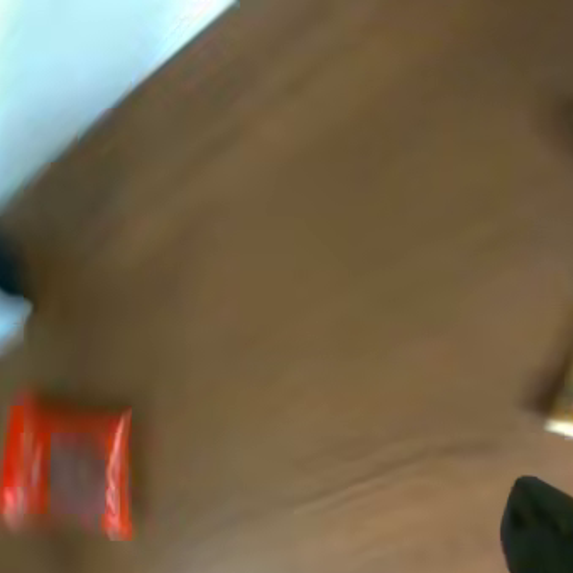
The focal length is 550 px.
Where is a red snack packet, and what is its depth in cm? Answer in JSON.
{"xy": [65, 472], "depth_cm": 55.0}
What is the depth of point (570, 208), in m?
0.353
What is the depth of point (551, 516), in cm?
8.1
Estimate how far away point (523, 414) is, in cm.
36.0
